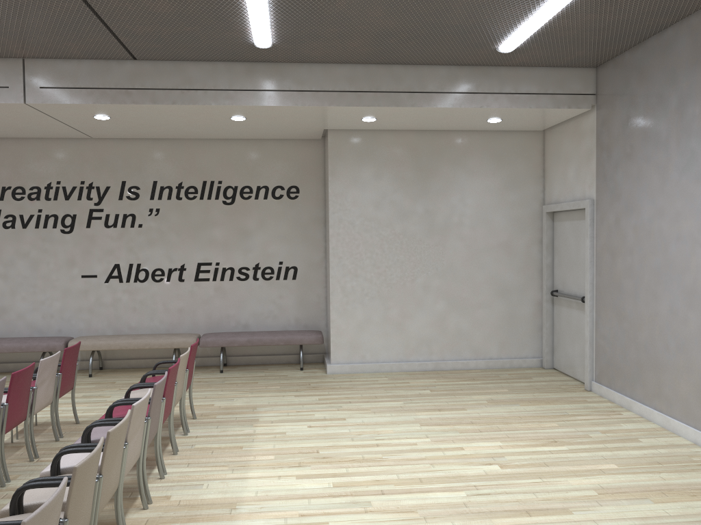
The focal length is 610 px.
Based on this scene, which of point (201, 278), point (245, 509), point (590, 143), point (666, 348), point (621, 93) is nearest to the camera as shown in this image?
point (245, 509)

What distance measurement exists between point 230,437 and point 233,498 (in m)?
1.44

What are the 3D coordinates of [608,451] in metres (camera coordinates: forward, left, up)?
(5.48, -2.32, -1.70)

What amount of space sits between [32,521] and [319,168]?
761cm

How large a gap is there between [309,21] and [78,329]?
6112 millimetres

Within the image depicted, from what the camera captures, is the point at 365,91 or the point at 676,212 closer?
the point at 676,212

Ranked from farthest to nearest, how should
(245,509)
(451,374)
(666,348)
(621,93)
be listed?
(451,374) → (621,93) → (666,348) → (245,509)

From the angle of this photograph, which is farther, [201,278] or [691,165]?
[201,278]

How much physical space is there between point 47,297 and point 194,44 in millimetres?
4975

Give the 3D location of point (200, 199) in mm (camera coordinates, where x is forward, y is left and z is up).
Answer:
(9349, 2314, 973)

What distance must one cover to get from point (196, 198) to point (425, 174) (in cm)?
351

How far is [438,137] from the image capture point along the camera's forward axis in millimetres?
8808

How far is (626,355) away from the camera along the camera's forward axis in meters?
6.83

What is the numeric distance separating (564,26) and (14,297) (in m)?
8.34

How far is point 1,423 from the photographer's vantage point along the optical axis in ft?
16.0

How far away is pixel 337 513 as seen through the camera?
429 cm

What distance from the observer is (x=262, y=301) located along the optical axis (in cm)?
950

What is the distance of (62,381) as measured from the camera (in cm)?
607

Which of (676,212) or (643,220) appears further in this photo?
(643,220)

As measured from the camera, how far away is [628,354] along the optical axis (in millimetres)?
6804

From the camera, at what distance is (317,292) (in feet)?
31.4

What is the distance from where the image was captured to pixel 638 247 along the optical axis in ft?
21.6

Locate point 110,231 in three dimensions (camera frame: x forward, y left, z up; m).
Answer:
(9.24, 3.65, 0.48)
